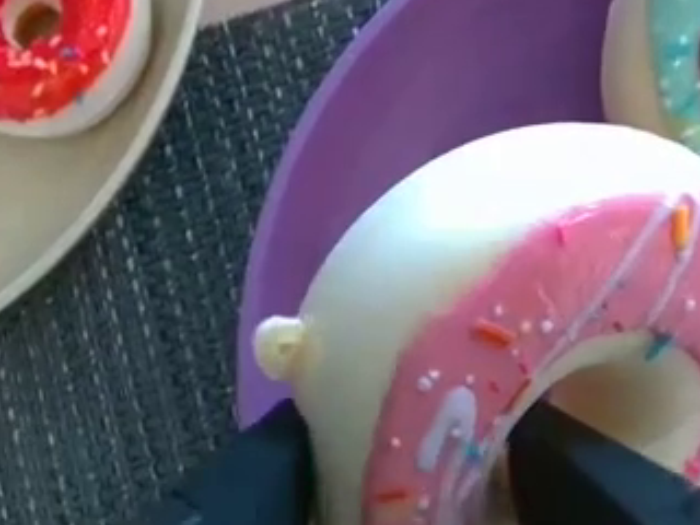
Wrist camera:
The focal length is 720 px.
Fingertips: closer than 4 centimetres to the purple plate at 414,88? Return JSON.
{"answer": false}
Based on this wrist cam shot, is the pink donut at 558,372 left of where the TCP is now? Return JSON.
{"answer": false}
